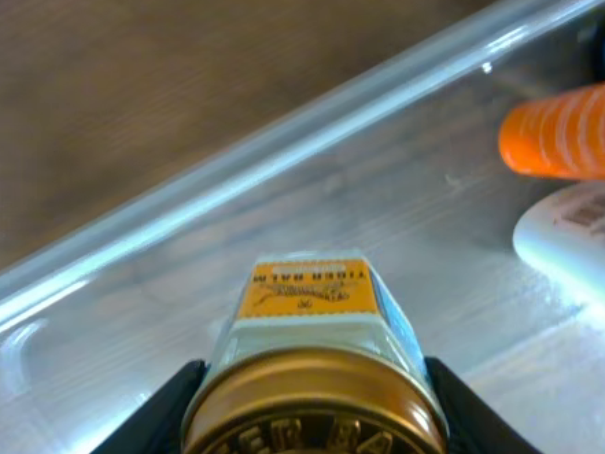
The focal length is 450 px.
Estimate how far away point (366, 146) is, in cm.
17.3
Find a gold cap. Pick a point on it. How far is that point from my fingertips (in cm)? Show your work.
Where the fingertips would meet: pixel (314, 382), depth ≈ 9.5 cm
Gold cap: pixel (309, 408), depth ≈ 5.7 cm
Ahead = object depth − fingertip depth = 5.7 − 9.5 = -3.8 cm
Right of the fingertips ≈ 0.0 cm
Down from the fingertips ≈ -1.0 cm
Distance = √(ahead² + right² + down²) = √((-3.8)² + 0.0² + (-1.0)²) = 3.9 cm
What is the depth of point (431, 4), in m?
0.166
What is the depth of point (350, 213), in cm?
17.7
